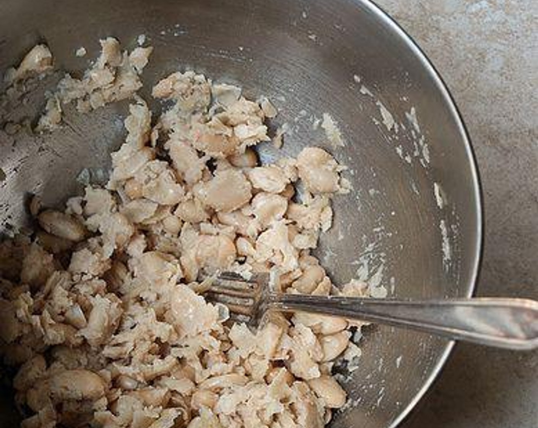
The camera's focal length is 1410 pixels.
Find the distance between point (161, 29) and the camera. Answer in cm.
It's about 49.3 cm away.

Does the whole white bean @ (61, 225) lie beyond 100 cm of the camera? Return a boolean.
false

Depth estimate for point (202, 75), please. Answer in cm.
Approximately 50.4 cm.

